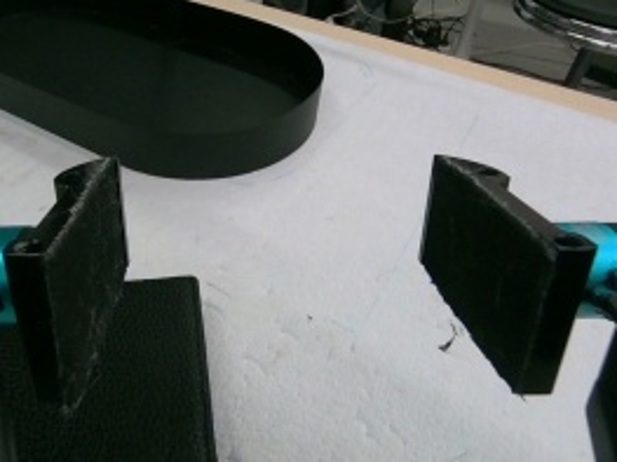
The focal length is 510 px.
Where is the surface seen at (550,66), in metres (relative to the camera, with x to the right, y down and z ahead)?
(0.862, -0.596, 1.965)

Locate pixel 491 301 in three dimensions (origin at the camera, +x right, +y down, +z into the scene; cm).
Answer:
(3.0, 1.2, 9.1)

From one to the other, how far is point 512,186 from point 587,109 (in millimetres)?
136

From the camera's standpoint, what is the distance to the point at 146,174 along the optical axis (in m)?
0.268

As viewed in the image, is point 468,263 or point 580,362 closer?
point 468,263

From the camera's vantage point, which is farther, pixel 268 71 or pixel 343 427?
pixel 268 71

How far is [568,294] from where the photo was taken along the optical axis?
79 millimetres

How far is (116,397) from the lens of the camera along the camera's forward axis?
160 millimetres

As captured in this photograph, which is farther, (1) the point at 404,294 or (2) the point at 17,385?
(1) the point at 404,294

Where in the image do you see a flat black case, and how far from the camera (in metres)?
(125, 406), 0.158 metres

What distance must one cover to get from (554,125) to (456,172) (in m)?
0.291

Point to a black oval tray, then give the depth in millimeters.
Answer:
(125, 69), 348 millimeters

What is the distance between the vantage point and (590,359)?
0.219 metres

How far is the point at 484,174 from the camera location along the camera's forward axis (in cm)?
10.1

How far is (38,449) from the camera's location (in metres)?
0.145

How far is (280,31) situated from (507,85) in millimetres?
176

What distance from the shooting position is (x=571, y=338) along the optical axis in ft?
0.741

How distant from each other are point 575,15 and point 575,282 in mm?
978

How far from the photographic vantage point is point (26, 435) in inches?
5.83
